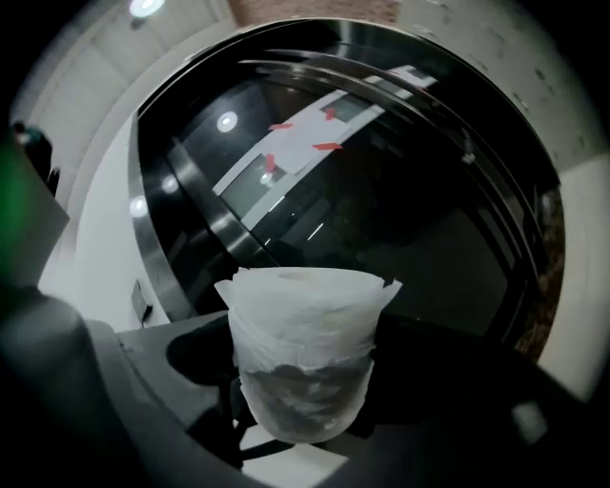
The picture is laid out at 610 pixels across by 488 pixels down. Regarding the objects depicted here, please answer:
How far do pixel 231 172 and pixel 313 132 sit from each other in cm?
32.7

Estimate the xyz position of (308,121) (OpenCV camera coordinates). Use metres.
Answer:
(0.008, -0.461, 0.449)

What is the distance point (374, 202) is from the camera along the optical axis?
1.244 ft

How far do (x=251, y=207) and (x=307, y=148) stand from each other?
27.2 cm

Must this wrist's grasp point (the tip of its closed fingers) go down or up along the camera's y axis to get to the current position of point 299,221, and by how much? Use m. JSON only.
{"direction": "up", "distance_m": 0.114}

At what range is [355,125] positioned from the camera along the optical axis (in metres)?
0.424

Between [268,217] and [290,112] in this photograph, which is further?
[290,112]

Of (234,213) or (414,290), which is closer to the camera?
(414,290)

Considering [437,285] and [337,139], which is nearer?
[437,285]

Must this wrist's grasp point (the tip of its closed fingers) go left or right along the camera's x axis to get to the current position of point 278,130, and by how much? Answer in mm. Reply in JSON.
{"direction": "left", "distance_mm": 97}

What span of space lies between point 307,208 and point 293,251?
0.128 metres

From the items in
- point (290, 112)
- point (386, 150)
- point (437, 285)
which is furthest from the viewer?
point (290, 112)

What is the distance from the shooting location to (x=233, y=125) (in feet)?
1.652

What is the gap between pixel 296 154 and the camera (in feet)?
1.421

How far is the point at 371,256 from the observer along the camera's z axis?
35.9 cm

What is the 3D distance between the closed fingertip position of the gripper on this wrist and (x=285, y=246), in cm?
29.5

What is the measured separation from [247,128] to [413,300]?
855 mm

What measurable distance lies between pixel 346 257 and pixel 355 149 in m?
0.356

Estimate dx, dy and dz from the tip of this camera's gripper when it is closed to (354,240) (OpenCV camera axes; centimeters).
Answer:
(13.4, -6.0, 26.5)

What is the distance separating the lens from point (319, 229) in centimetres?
38.9

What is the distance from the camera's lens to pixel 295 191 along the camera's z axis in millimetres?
415

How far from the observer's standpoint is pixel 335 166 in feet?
1.347

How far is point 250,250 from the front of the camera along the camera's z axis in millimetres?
399

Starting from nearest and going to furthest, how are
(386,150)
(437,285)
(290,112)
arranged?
1. (437,285)
2. (386,150)
3. (290,112)

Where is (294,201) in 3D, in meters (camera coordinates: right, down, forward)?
(-0.036, -0.122, 0.411)

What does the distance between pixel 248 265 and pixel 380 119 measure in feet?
2.334

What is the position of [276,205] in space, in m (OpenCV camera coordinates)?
(-0.087, -0.113, 0.416)
